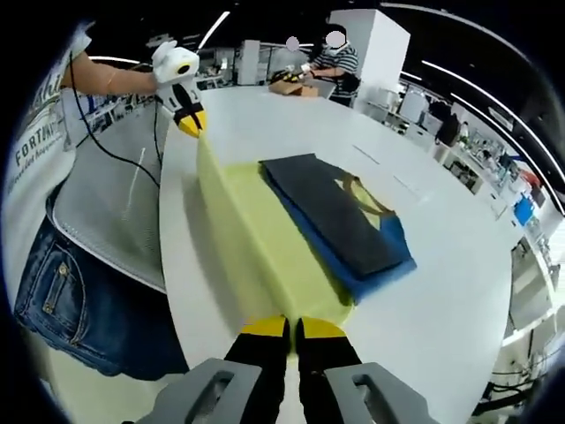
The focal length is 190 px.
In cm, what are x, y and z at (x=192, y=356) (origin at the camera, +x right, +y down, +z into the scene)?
(-10.3, 13.5, 14.3)

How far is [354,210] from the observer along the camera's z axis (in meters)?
0.314

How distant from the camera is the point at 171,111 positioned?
0.216 meters

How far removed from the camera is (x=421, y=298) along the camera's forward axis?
0.724 ft

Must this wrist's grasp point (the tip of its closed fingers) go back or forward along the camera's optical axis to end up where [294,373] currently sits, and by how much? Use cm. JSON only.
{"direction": "forward", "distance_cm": 2.2}

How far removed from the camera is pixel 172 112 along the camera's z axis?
0.218 metres

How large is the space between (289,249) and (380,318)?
153 millimetres

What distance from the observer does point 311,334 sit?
0.084m

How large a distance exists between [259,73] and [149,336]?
576.9 cm

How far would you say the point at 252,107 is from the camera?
0.731m

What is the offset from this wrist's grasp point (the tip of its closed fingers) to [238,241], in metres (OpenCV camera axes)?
(-0.055, -0.044, 0.029)

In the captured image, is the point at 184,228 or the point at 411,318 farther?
the point at 184,228

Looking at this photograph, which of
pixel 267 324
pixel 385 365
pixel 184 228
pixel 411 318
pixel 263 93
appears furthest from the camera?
pixel 263 93

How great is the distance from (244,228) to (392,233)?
25.5 cm

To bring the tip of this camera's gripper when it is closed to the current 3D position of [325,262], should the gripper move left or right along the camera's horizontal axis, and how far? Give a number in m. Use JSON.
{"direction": "right", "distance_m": 0.035}

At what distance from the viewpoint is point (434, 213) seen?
1.229 feet

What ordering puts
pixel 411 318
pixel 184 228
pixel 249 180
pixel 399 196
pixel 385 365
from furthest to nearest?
pixel 399 196, pixel 249 180, pixel 184 228, pixel 411 318, pixel 385 365

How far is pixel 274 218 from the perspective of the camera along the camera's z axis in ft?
0.915

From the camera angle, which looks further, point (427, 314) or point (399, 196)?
point (399, 196)

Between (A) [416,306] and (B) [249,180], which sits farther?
(B) [249,180]

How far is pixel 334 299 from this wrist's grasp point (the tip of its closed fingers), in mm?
93

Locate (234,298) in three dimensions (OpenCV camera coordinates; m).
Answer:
(-0.064, 0.079, 0.197)

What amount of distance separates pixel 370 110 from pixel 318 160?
2.678 metres

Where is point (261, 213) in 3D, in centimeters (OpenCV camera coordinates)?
(-4.3, -2.3, 28.3)

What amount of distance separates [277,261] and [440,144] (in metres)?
2.483

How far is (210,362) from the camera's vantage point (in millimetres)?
52

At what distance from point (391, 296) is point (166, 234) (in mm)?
337
